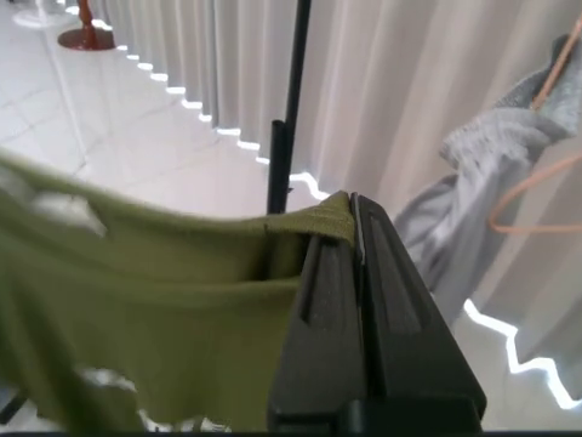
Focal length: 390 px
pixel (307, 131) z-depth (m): 1.66
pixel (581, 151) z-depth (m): 0.94
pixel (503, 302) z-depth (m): 1.28
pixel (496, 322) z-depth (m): 1.33
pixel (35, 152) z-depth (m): 1.76
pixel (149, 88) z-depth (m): 2.32
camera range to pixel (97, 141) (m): 1.88
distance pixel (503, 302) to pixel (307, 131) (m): 1.00
